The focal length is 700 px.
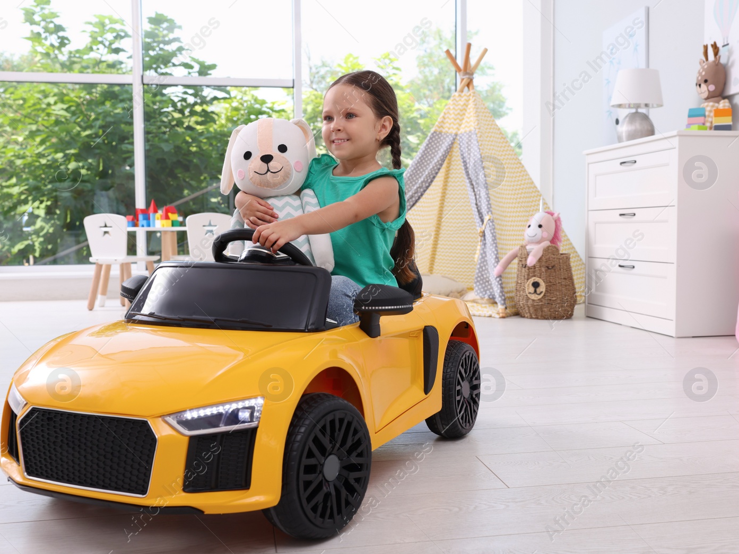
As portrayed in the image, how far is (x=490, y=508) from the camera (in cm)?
138

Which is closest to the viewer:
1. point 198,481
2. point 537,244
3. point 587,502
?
point 198,481

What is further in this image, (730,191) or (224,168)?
(730,191)

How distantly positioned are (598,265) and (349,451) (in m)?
3.31

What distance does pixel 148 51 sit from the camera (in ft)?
20.6

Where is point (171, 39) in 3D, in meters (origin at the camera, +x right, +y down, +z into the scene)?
(-1.78, -2.14, 6.31)

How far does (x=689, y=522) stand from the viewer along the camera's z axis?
4.23 feet

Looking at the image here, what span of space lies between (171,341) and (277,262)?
1.00 ft

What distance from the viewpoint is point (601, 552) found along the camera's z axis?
3.86 feet

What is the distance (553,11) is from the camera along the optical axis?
606cm

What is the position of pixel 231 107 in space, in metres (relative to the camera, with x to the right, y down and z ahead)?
(-1.27, -1.55, 6.42)

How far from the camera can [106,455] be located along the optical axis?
3.64 feet

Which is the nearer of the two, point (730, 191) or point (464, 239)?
point (730, 191)

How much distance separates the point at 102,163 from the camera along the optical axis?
6295mm

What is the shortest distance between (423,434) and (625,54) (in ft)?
12.8

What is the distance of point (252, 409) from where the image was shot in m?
1.11

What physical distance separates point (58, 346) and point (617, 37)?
4696mm

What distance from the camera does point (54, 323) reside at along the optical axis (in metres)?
4.32

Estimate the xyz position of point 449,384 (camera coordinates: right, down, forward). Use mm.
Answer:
(207, 278, 1793)

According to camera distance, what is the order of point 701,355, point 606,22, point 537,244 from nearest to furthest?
point 701,355, point 537,244, point 606,22

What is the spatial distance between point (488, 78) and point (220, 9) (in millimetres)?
2555

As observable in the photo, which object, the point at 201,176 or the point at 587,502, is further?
the point at 201,176

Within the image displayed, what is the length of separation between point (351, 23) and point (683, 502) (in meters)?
5.86
